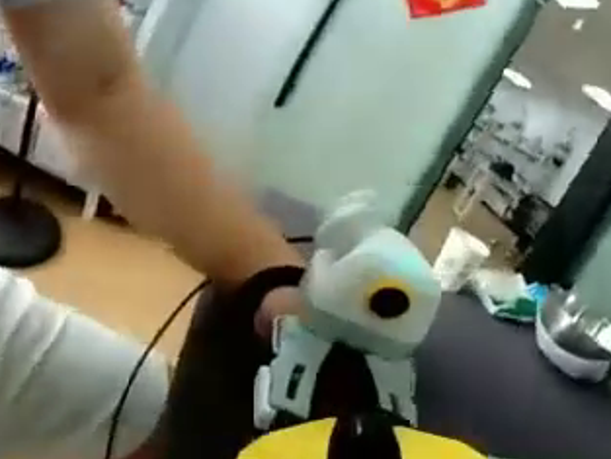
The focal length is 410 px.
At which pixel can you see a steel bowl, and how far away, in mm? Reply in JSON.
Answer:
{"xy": [578, 340], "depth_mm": 483}

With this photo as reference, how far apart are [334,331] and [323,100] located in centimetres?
156.5

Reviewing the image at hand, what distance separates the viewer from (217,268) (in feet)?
1.05

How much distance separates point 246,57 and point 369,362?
1644 millimetres

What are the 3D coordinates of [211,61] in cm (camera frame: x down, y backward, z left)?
(-72.2, -166.7, 42.6)

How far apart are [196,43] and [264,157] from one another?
60.3 cm

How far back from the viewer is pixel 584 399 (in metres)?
0.48

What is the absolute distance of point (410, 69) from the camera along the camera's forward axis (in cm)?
159.8

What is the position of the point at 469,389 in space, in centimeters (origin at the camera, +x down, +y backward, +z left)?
(17.4, -39.5, -17.2)

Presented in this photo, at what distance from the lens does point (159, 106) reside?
289mm

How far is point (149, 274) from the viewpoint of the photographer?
1.53m

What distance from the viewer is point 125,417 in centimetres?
38.5

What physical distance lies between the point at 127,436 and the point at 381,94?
1.58 meters

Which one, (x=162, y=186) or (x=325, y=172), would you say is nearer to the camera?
(x=162, y=186)

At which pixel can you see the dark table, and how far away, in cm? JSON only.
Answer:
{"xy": [504, 374], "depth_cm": 45.5}

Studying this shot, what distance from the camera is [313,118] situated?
171.8 cm

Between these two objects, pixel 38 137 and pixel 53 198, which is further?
pixel 53 198

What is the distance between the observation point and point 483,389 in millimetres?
407
